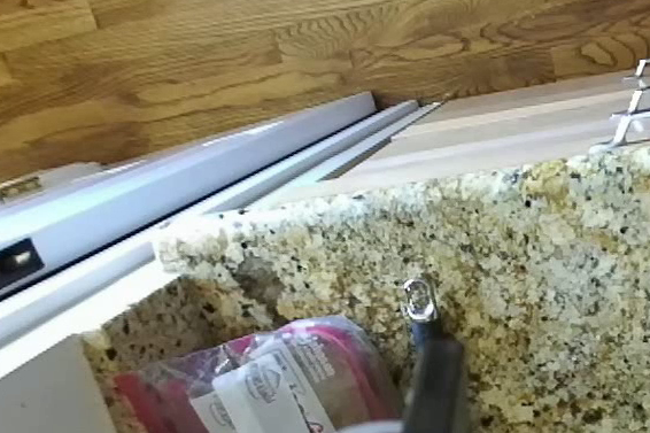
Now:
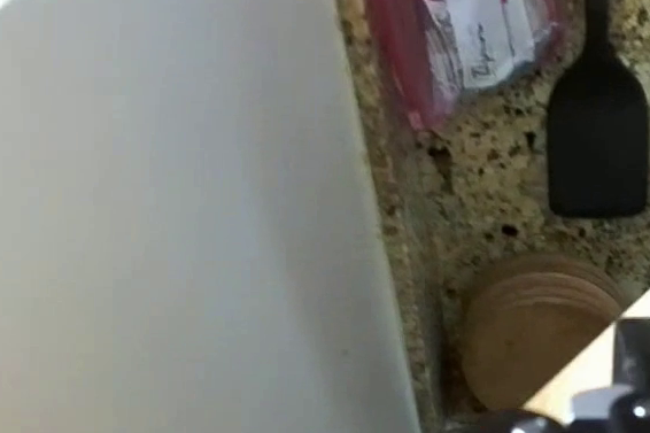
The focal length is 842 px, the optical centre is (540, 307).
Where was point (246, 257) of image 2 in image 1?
out of view
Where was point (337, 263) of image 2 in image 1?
out of view
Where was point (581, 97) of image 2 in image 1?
out of view
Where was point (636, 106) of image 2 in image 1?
out of view
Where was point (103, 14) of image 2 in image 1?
out of view
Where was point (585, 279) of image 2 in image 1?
out of view
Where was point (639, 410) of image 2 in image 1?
on the gripper
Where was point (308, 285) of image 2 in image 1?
out of view
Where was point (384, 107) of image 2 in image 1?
out of view
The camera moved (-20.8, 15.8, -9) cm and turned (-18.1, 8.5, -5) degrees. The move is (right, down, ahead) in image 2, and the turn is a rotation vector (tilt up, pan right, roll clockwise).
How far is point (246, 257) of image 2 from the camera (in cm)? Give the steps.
In image 1: out of view, so can't triangulate
Depth ~ 49.2 cm
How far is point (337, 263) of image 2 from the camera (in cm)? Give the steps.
In image 1: out of view, so can't triangulate
Depth ~ 65.2 cm
